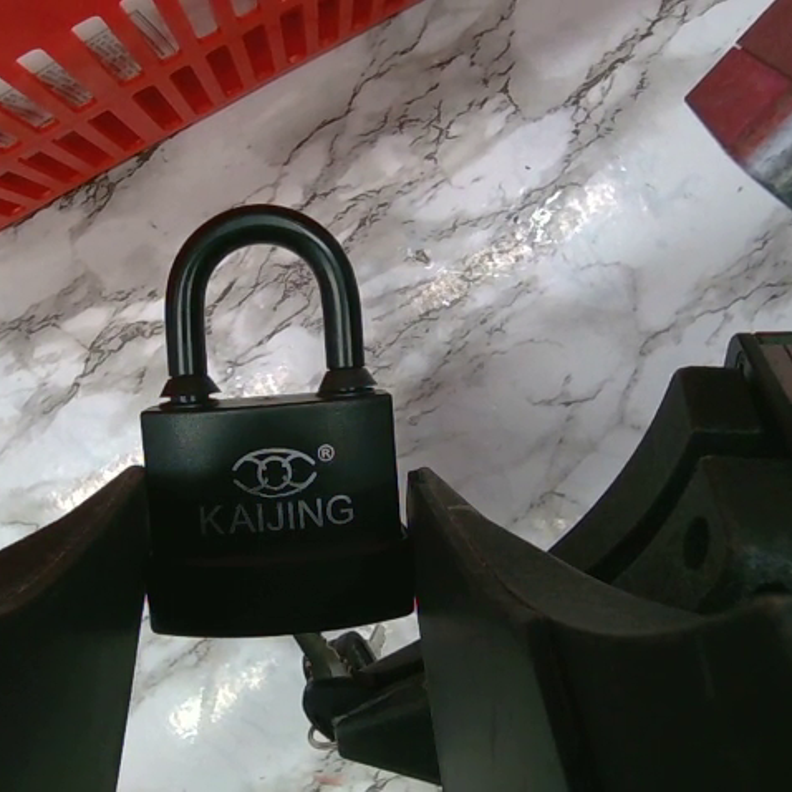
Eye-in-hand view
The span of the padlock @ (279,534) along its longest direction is 3 inches.
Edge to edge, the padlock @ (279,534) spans 2 inches.
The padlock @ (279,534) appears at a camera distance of 5 inches.
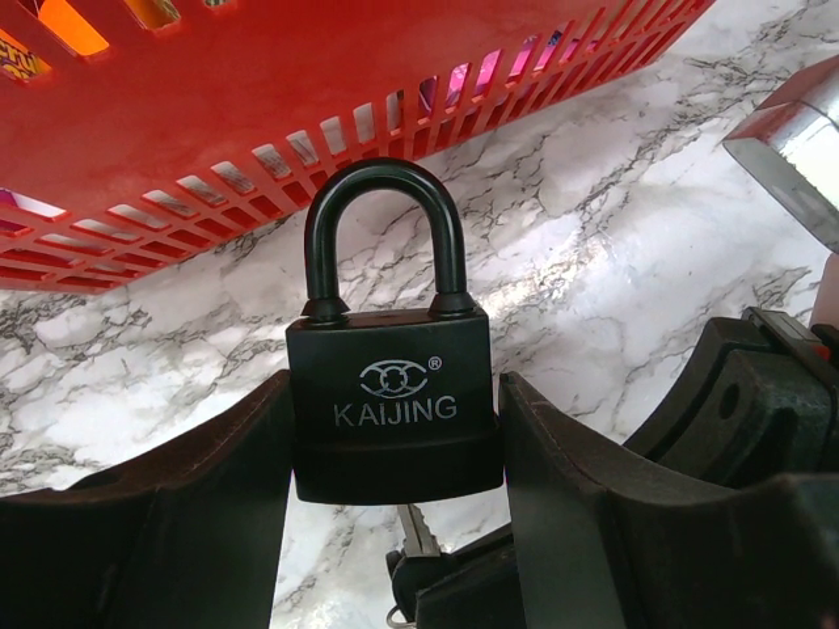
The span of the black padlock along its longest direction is 3 inches.
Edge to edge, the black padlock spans 2 inches.
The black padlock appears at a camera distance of 5 inches.
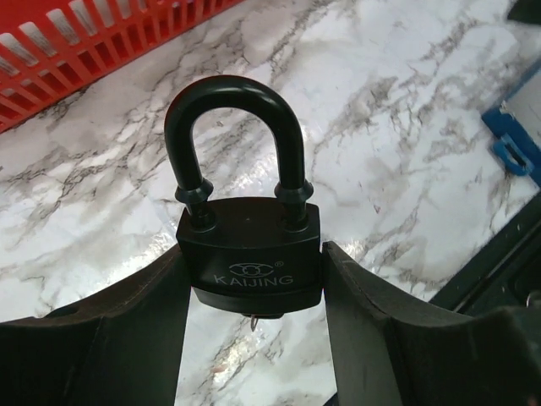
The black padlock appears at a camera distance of 5 inches.
